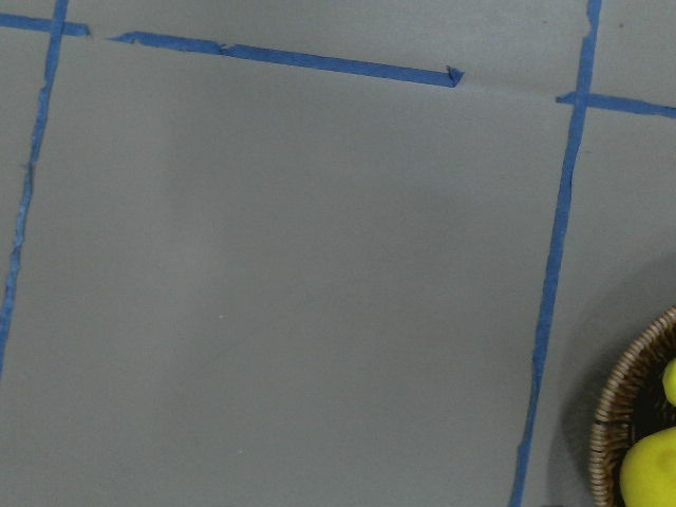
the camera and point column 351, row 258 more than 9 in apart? yes
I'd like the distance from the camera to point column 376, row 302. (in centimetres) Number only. 35.8
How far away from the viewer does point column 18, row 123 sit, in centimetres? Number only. 37.1
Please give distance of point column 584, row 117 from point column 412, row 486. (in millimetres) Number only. 295
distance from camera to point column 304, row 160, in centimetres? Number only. 36.2
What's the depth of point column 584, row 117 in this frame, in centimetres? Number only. 35.3
